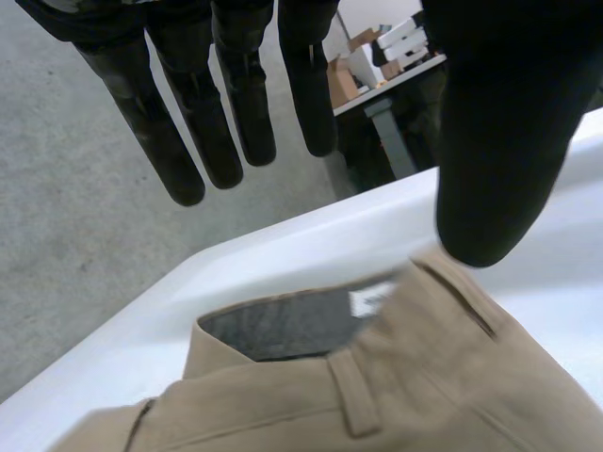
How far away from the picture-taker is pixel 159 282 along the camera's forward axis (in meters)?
0.778

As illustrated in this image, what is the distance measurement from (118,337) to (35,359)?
13.7cm

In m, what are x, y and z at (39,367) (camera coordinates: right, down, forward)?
(-0.414, 0.218, 0.576)

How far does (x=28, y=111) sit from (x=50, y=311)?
1.201ft

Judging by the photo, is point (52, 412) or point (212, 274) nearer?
point (52, 412)

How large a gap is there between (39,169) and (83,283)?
0.221 meters

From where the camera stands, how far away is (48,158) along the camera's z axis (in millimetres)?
675

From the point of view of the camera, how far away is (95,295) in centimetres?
67.8

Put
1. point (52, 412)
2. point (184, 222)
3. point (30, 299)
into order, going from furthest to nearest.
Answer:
1. point (184, 222)
2. point (30, 299)
3. point (52, 412)

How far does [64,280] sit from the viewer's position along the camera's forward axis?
642 mm

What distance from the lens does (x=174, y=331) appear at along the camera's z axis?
499mm

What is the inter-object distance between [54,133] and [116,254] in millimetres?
257

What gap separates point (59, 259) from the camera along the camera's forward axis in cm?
64.5

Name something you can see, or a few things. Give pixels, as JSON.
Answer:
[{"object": "waistband", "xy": [284, 325]}]

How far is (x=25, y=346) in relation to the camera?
1.872 ft

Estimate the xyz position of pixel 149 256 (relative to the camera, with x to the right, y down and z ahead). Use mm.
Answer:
(-330, 59, 795)

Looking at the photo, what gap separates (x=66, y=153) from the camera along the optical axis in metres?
0.706

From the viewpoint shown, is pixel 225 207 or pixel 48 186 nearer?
pixel 48 186
